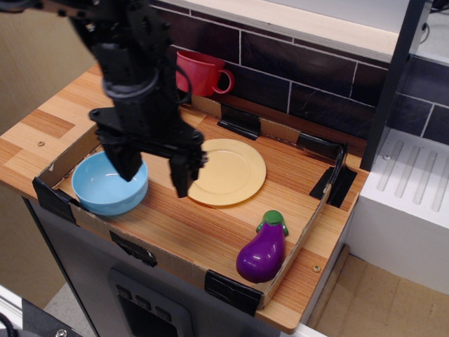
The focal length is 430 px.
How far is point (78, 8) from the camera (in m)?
0.209
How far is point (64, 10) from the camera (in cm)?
21.6
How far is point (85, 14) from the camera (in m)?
0.223
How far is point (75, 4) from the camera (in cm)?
20.8
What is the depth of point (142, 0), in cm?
24.6
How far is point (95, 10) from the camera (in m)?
0.213
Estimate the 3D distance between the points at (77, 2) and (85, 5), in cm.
0.4
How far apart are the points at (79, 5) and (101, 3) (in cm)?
1.2
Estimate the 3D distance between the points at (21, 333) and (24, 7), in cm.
19.0
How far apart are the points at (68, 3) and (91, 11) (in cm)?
1.2
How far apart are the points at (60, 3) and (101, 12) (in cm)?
2.3
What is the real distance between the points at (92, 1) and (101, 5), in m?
0.005
